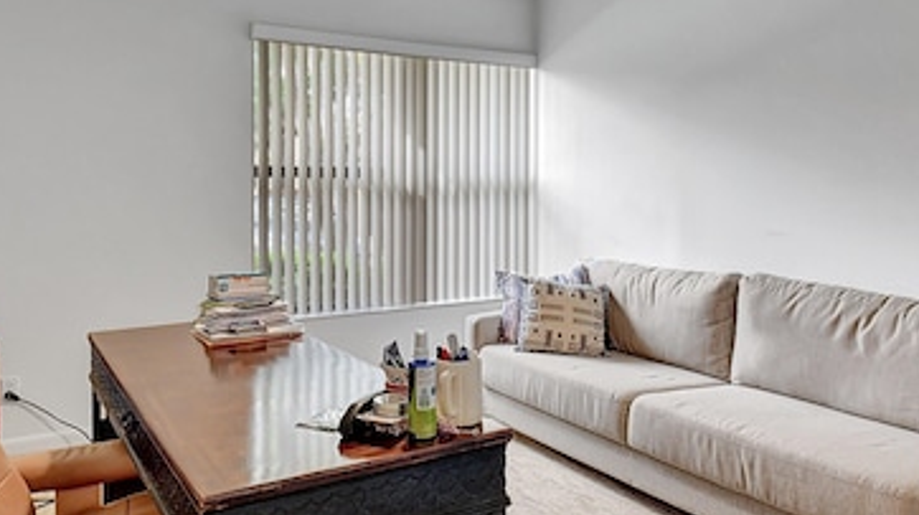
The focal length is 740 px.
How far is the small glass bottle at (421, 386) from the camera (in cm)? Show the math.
Opposite edges: (421, 329), (421, 443)
Actual size ≈ 22.7 cm
Size in pixels = 443 - 329 = 114 px
Depth = focal length × actual size / size in pixels = 740 × 22.7 / 114 = 147.4 cm
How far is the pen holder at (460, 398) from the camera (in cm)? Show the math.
Opposite edges: (458, 360), (462, 428)
Actual size ≈ 14.1 cm
Size in pixels = √((462 - 458)² + (428 - 360)²) = 68 px
Depth = focal length × actual size / size in pixels = 740 × 14.1 / 68 = 153.4 cm
